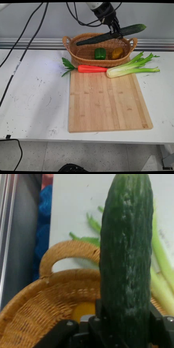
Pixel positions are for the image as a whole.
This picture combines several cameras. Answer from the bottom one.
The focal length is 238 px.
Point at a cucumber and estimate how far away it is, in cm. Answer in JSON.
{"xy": [126, 253], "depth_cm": 13.0}
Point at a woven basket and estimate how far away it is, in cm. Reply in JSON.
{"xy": [23, 324], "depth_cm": 37.5}
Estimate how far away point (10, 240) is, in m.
0.634
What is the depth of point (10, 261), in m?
0.622
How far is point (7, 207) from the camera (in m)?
0.617
